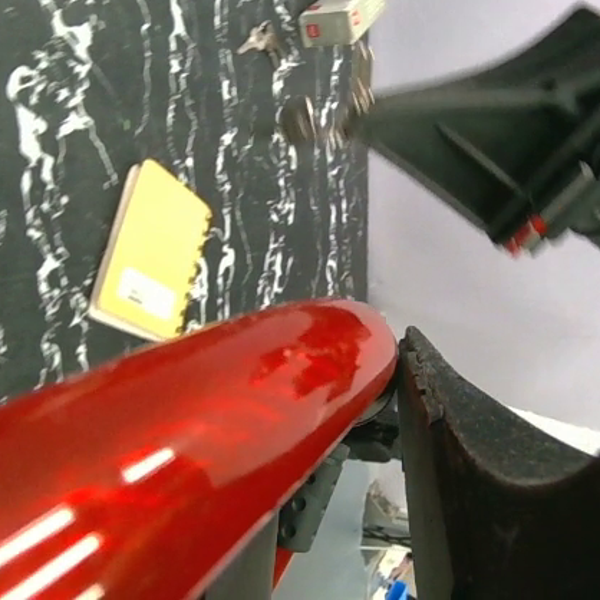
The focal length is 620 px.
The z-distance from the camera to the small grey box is 608 mm.
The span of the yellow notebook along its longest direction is 111 mm.
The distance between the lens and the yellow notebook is 423 mm.
